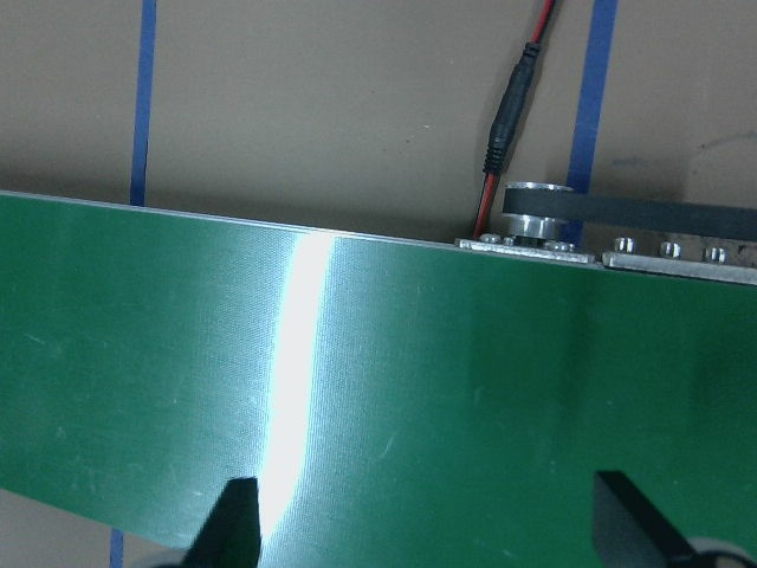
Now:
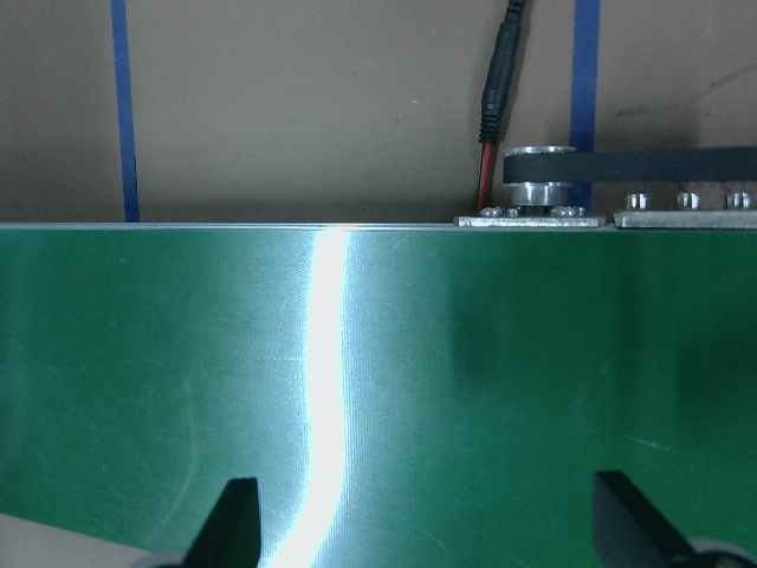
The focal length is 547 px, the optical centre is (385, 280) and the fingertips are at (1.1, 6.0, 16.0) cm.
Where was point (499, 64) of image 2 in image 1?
[510, 102]
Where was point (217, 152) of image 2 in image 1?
[229, 149]
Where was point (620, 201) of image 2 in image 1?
[609, 243]
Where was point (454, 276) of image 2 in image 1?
[447, 292]
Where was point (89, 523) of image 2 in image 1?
[78, 503]
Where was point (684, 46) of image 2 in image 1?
[680, 109]
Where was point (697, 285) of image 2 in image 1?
[670, 327]
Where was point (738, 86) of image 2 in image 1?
[725, 151]
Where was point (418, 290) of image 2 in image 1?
[410, 301]
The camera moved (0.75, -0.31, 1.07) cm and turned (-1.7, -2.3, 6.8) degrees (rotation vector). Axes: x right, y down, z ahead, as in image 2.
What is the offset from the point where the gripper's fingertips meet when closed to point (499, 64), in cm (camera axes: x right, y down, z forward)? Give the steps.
Same point in image 1: (510, 102)
Lens distortion: small
With the camera's turn undone = (510, 102) rotated by (1.7, 2.3, -6.8) degrees = (511, 67)
Shift in x = 511 - 499 = 12 px
Pixels from centre = 511 - 385 = 126 px
Depth = (focal length × move right - pixels from centre × move ahead) / shift = (547 × 0.75 - 126 × 1.07) / 12 = (410.25 - 134.82) / 12 = 275.43 / 12 = 23.0 cm
Right of the camera = (x - centre x) × depth / focal length = (499 - 385) × 23.0 / 547 = 4.8 cm
Down from the camera = (y - centre y) × depth / focal length = (64 - 280) × 23.0 / 547 = -9.1 cm
Offset = (right, down, depth) - fingertips = (4.8, -9.1, 23.0) - (1.1, 6.0, 16.0) = (3.7, -15.1, 7.0) cm
Is that point where the fingertips would close? no
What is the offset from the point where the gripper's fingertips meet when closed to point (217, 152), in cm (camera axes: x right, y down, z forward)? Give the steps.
Same point in image 1: (229, 149)
Lens distortion: small
With the camera's turn undone = (229, 149) rotated by (1.7, 2.3, -6.8) degrees = (236, 151)
Shift in x = 236 - 217 = 19 px
Pixels from centre = 236 - 385 = -149 px
Depth = (focal length × move right - pixels from centre × move ahead) / shift = (547 × 0.75 - (-149) × 1.07) / 19 = (410.25 - (-159.43)) / 19 = 569.68 / 19 = 30.0 cm
Right of the camera = (x - centre x) × depth / focal length = (217 - 385) × 30.0 / 547 = -9.2 cm
Down from the camera = (y - centre y) × depth / focal length = (152 - 280) × 30.0 / 547 = -7.0 cm
Offset = (right, down, depth) - fingertips = (-9.2, -7.0, 30.0) - (1.1, 6.0, 16.0) = (-10.3, -13.0, 14.0) cm
Is that point where the fingertips would close? no
